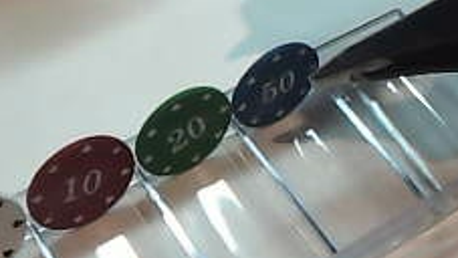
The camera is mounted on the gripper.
Seen from the camera, does reaching the blue chip at (273,83) from its right put the hand between the red chip at (85,174) and the blue chip at (273,83)?
=> no
Would the red chip at (85,174) have to move leftward in the picture to reach its centre?
=> no
Suppose someone at the camera is told the blue chip at (273,83) is rightward of the green chip at (188,123). Were they told the truth?
=> yes
